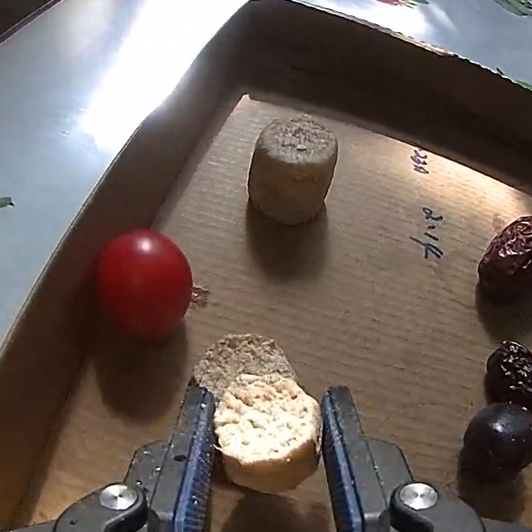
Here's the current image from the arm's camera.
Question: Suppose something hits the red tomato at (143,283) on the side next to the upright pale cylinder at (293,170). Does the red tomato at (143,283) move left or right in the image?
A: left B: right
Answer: A

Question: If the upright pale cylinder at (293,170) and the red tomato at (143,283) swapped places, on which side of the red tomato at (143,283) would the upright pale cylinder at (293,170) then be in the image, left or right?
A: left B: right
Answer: A

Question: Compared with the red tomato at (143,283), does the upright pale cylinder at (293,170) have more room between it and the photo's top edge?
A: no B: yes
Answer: A

